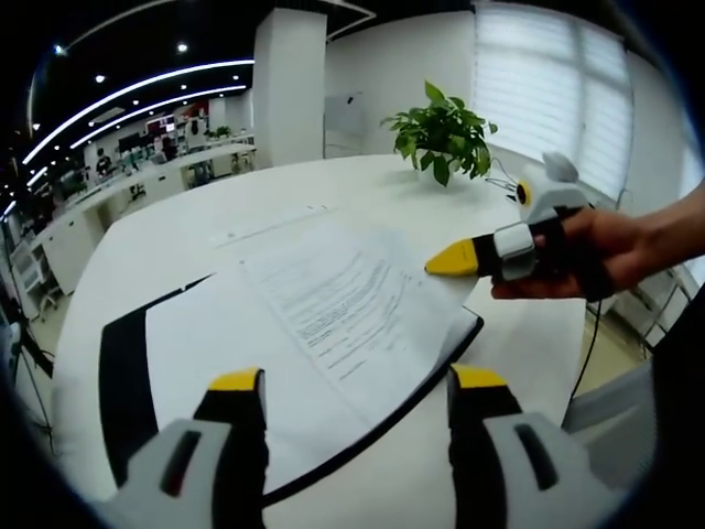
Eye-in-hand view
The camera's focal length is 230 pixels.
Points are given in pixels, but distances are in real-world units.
A straight line from the spot at pixel (343, 109) to the spot at pixel (190, 149) would be 281 cm long.
The estimated depth of the spot at pixel (190, 149) from the camera is 300 cm.
From the camera's viewpoint, the farther of the spot at pixel (343, 109) and the spot at pixel (459, 84) is the spot at pixel (343, 109).
In camera coordinates, the spot at pixel (166, 164) has a depth of 176 cm.
Of the spot at pixel (500, 125) and the spot at pixel (311, 376), the one farther from the camera is the spot at pixel (500, 125).
